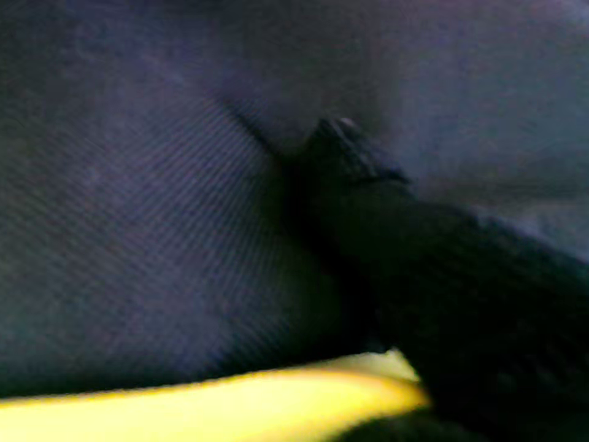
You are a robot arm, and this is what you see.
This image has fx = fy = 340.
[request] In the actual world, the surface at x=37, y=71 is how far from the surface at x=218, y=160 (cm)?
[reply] 4.8
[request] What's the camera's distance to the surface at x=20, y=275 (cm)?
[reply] 5.9
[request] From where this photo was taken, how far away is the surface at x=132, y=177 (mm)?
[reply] 74
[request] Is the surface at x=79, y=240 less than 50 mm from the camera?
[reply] no
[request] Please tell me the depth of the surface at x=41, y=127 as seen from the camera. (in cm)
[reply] 6.9
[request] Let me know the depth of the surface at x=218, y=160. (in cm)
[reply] 9.1
